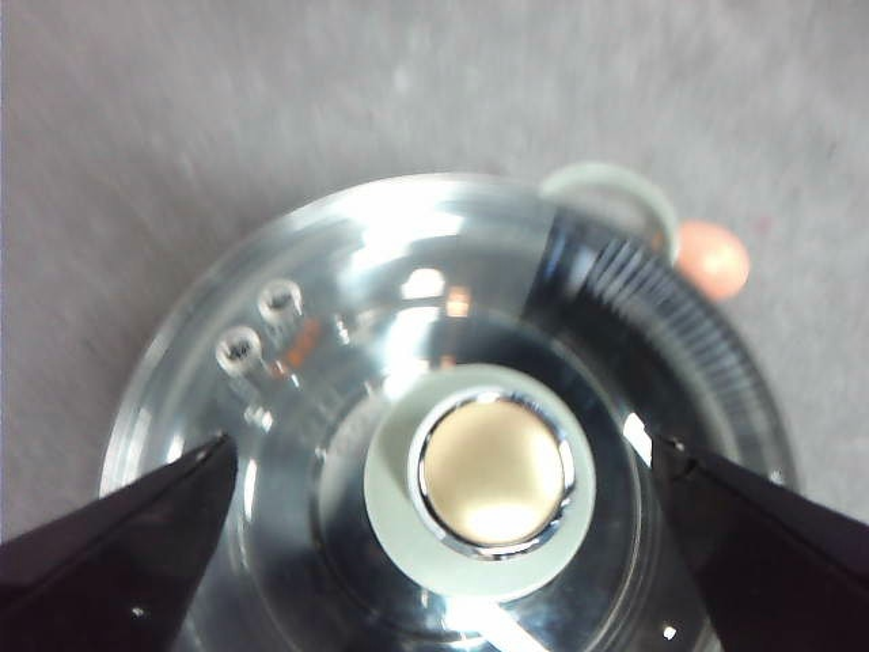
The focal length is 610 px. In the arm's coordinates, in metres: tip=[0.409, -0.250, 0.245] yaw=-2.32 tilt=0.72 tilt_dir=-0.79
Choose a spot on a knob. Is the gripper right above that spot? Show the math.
Knob: pixel (482, 480)
Spot straight below the gripper: (439, 476)
Gap right in the picture: about 0.011 m
Gap up in the picture: about 0.000 m
Picture right, in the arm's axes = (cos(yaw), sin(yaw)) = (cos(-2.32), sin(-2.32)) = (-0.681, -0.732)
Picture up, in the arm's axes = (-sin(yaw), cos(yaw)) = (0.732, -0.681)
Move = gap right * picture right + gap up * picture up = 0.011 * (-0.681, -0.732) + 0.000 * (0.732, -0.681) = (-0.007, -0.008) m
New position = tip + move = (0.409, -0.250) + (-0.007, -0.008) = (0.402, -0.258) m
Length of the move = sqrt((-0.007)^2 + (-0.008)^2) = 0.011 m
Lined up (within 0.02 m)? 0.011 < 0.02, so yes
